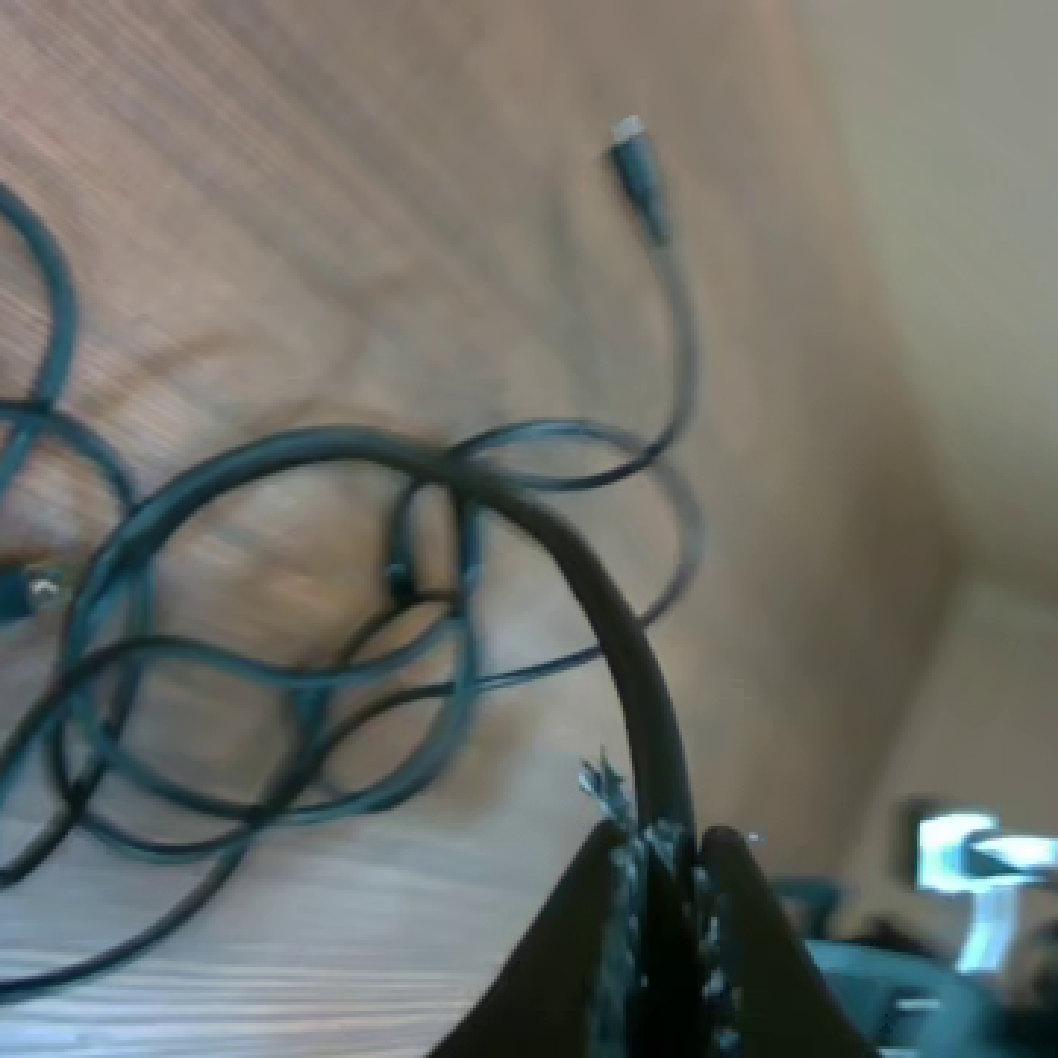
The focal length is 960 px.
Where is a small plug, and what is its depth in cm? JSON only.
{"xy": [636, 171], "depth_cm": 42.2}
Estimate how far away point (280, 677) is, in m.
0.341
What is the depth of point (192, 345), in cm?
28.0
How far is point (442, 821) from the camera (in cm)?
44.4
